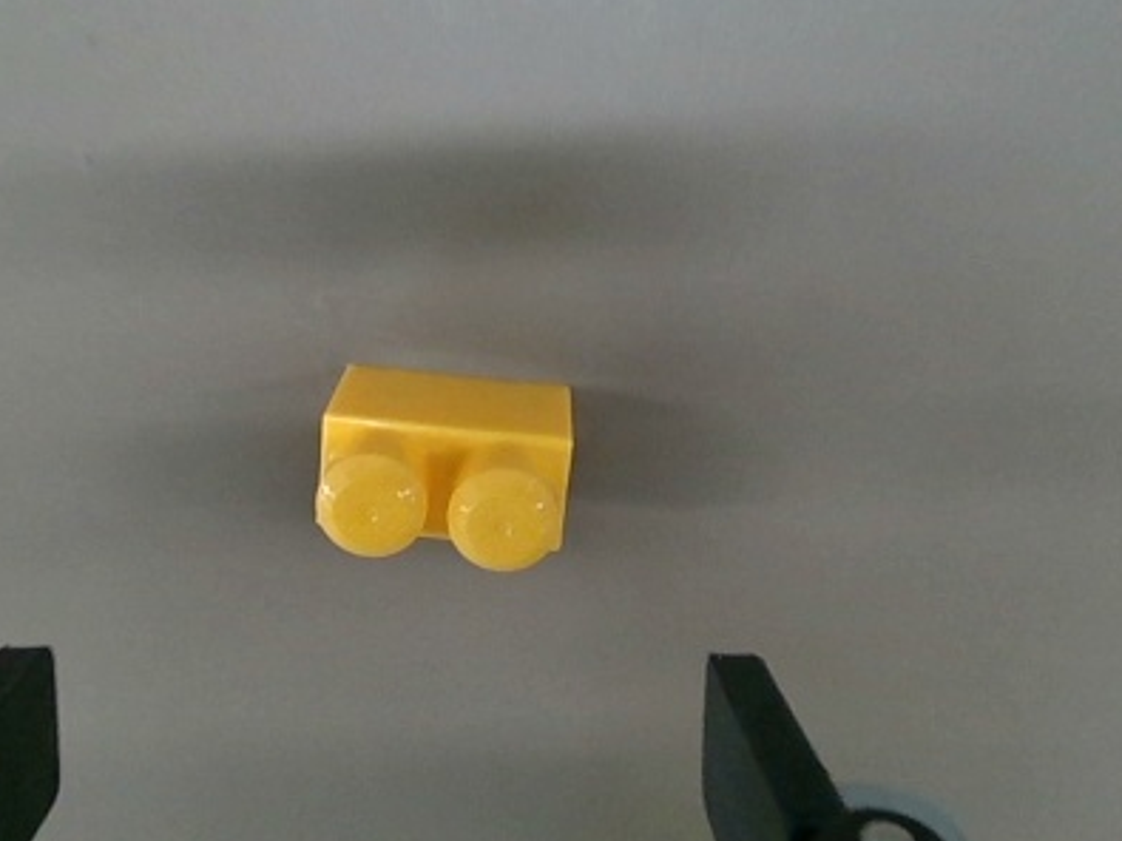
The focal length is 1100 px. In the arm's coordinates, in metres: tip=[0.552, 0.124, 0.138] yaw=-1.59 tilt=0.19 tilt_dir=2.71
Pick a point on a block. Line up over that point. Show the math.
Block: pixel (430, 456)
Spot straight below the gripper: (456, 353)
Offset right in the image ≈ -0.004 m
Offset up in the image ≈ -0.012 m
Image right, in the arm's axes = (cos(yaw), sin(yaw)) = (cos(-1.59), sin(-1.59)) = (-0.019, -1.000)
Image up, in the arm's axes = (-sin(yaw), cos(yaw)) = (1.000, -0.019)
Move = offset right * image right + offset up * image up = -0.004 * (-0.019, -1.000) + (-0.012) * (1.000, -0.019) = (-0.012, 0.004) m
Target = tip + move = (0.552, 0.124) + (-0.012, 0.004) = (0.540, 0.128) m
Distance to move = sqrt((-0.012)^2 + 0.004^2) = 0.013 m
Lined up to begin with (within 0.02 m)? 0.013 < 0.02, so yes
